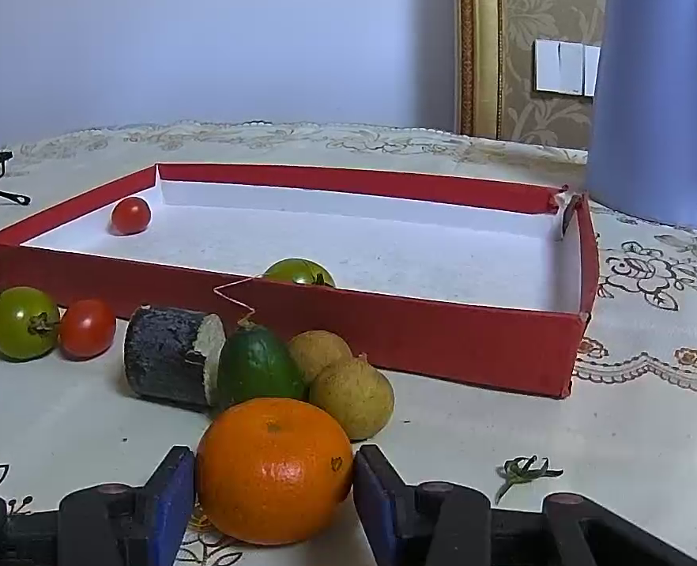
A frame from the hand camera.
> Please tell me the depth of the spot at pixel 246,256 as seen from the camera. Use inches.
~13.7 inches
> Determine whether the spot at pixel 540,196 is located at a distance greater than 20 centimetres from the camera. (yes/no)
yes
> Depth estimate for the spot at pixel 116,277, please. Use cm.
~26.2 centimetres
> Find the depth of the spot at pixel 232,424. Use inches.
~5.4 inches
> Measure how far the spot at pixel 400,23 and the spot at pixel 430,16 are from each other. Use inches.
~2.3 inches
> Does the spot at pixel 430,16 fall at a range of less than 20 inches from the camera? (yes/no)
no
